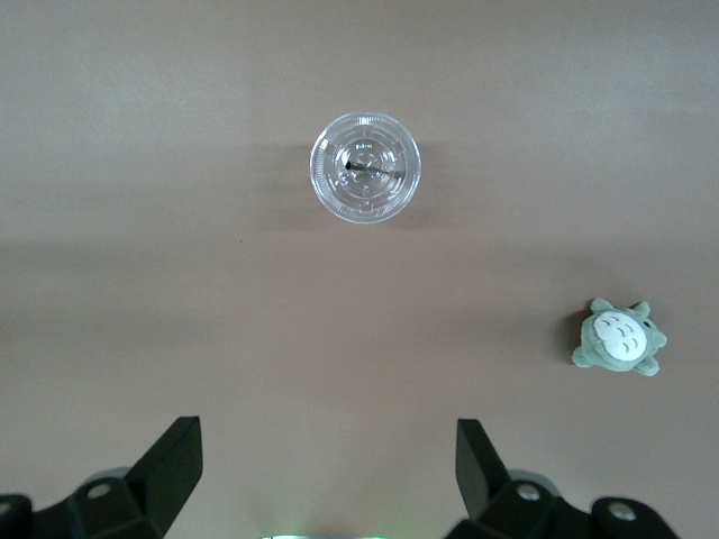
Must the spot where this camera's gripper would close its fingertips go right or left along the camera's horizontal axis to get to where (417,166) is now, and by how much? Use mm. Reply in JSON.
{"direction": "right", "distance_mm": 60}

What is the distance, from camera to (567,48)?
19.36 inches

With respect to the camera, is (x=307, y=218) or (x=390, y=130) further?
(x=307, y=218)

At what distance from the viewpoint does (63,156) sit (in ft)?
1.71

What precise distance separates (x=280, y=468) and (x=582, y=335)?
46.6cm

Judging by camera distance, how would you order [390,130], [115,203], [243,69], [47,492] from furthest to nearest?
[47,492]
[115,203]
[243,69]
[390,130]

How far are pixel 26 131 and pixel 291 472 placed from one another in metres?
0.57

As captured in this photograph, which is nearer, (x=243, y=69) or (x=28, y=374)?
(x=243, y=69)

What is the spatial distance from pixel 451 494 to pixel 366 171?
0.52 m

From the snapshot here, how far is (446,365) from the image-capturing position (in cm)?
59.8

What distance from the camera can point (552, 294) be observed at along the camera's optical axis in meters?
0.57

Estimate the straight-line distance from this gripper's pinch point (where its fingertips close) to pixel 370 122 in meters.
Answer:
0.28

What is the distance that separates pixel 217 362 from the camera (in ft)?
1.96

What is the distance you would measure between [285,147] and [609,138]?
38.9 cm

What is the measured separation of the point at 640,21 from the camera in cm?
48.5

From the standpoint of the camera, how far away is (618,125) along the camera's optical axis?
0.51m

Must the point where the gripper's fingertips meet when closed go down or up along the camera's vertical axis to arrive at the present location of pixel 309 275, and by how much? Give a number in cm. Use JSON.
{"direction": "up", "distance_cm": 5.4}

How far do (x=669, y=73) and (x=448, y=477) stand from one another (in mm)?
603

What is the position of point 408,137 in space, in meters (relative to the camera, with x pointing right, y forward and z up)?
(0.040, 0.381, 0.117)

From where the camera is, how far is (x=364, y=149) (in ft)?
1.25

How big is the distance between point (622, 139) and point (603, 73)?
3.19 inches

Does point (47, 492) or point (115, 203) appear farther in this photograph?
point (47, 492)

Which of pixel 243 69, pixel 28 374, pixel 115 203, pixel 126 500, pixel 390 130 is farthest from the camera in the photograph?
pixel 28 374

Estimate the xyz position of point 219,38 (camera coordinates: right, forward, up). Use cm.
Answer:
(-16.1, 48.7, 26.3)

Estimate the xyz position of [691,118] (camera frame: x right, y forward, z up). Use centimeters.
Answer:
(39.1, 51.2, 18.2)

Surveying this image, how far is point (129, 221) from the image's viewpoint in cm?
54.3

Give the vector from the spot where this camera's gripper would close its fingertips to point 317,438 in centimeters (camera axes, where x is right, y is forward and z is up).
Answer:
(-5.4, 46.5, -18.3)
